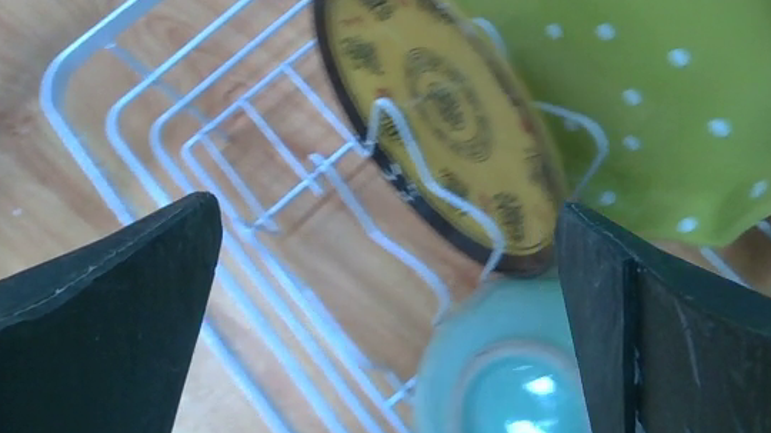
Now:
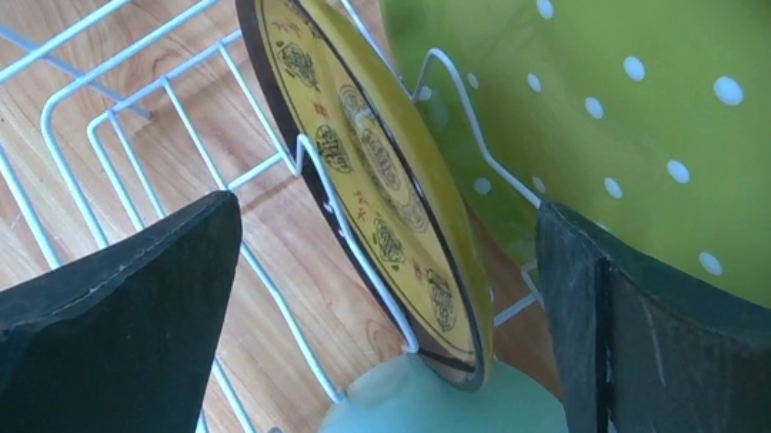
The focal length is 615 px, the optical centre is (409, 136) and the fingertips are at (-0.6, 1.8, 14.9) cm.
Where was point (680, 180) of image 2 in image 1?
[680, 64]
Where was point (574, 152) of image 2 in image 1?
[594, 76]
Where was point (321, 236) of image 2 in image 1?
[390, 213]
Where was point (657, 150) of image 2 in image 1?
[660, 47]
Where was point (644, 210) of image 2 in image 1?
[659, 107]
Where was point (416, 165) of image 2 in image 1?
[486, 86]
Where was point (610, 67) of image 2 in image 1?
out of view
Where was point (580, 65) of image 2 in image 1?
[588, 0]
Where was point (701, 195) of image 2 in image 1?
[703, 73]
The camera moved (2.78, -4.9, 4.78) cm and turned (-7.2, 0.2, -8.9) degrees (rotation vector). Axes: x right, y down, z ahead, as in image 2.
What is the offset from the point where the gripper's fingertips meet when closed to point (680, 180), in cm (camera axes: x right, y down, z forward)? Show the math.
Same point in image 1: (680, 64)
Lens distortion: small
With the camera's turn undone = (680, 64) rotated by (7.2, -0.2, 8.9) degrees = (697, 28)
Disparity in y = 28 - 180 = -152 px
Pixels from centre = 28 - 136 = -108 px
Depth = (focal length * move down - pixels from centre * move ahead) / disparity = (615 * (-4.9) - (-108) * 4.78) / (-152) = (-3013.5 - (-516.24)) / (-152) = -2497.26 / (-152) = 16.4 cm
Right of the camera = (x - centre x) * depth / focal length = (680 - 409) * 16.4 / 615 = 7.2 cm
Down from the camera = (y - centre y) * depth / focal length = (180 - 136) * 16.4 / 615 = 1.2 cm
From the fingertips = (right, down, depth) - fingertips = (7.2, 1.2, 16.4) - (-0.6, 1.8, 14.9) = (7.8, -0.6, 1.5) cm
If I closed now, would that point be between the fingertips? no
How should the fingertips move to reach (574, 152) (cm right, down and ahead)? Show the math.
Same point in image 1: (594, 76)
Lens distortion: small
With the camera's turn undone = (594, 76) rotated by (7.2, -0.2, 8.9) degrees = (608, 27)
Disparity in y = 27 - 152 = -125 px
Pixels from centre = 27 - 136 = -109 px
Depth = (focal length * move down - pixels from centre * move ahead) / disparity = (615 * (-4.9) - (-109) * 4.78) / (-125) = (-3013.5 - (-521.02)) / (-125) = -2492.48 / (-125) = 19.9 cm
Right of the camera = (x - centre x) * depth / focal length = (574 - 409) * 19.9 / 615 = 5.3 cm
Down from the camera = (y - centre y) * depth / focal length = (152 - 136) * 19.9 / 615 = 0.5 cm
From the fingertips = (right, down, depth) - fingertips = (5.3, 0.5, 19.9) - (-0.6, 1.8, 14.9) = (5.9, -1.3, 5.0) cm
If I closed now, would that point be between the fingertips? no
